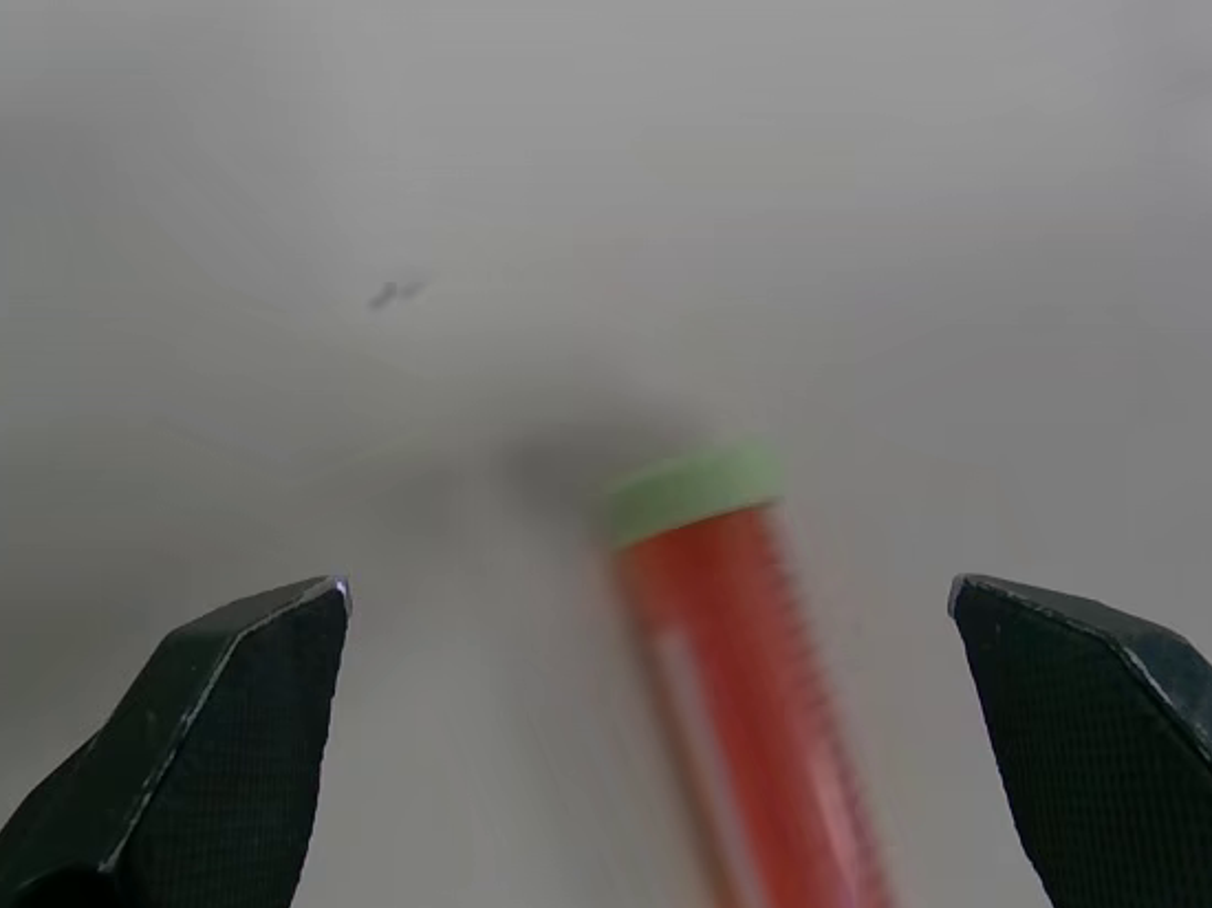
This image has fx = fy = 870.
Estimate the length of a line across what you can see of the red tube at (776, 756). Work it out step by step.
Real span ≈ 3.2 cm
Edge pixels: (685, 782), (842, 738)
Span in the image = √((842 - 685)² + (782 - 738)²) = 163 px
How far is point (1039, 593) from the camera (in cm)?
8.8
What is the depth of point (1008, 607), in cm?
8.8
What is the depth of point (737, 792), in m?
0.15
